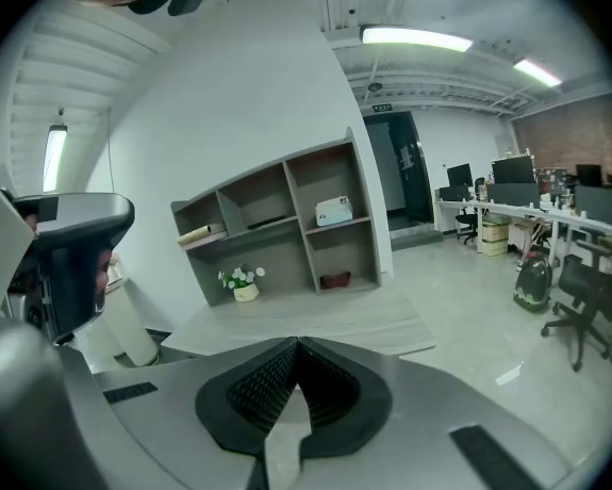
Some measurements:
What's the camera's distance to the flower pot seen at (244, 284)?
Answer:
I'd say 71.6 cm.
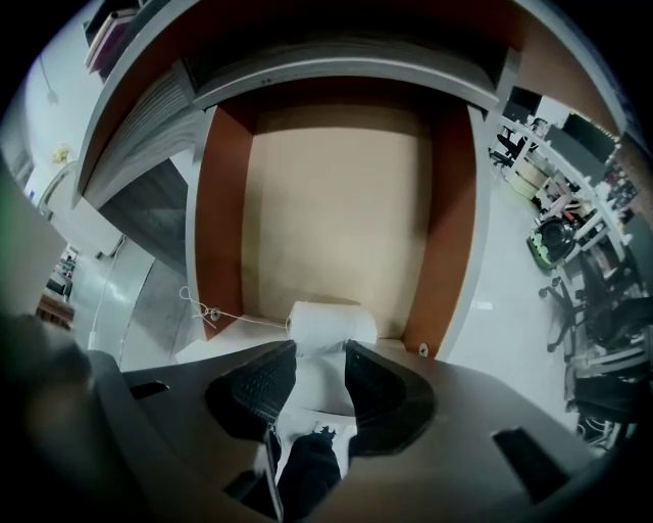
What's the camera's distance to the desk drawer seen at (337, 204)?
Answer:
I'd say 12.6 cm.
